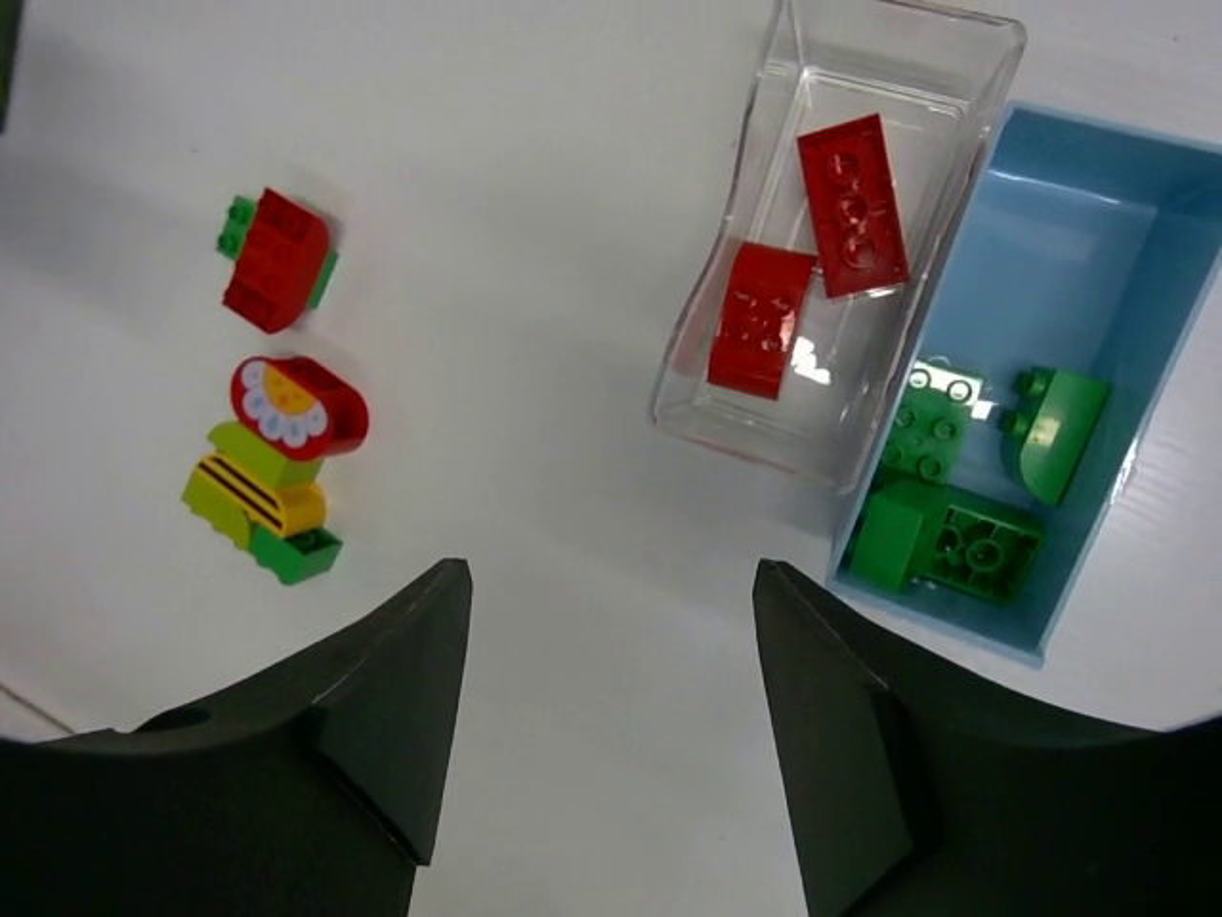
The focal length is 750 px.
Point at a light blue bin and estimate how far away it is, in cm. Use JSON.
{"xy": [1089, 243], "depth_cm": 28.7}
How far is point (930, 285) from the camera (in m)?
0.26
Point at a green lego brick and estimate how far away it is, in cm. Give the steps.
Pixel: (1051, 428)
Edges: (1021, 479), (1071, 372)
Apparent size = √((1071 - 1021)² + (479 - 372)²) = 118 px
Actual size ≈ 4.2 cm
Distance from the camera = focal length × actual size / apparent size = 750 × 4.2 / 118 = 26.7 cm
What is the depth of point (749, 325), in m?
0.31
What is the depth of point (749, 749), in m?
0.36
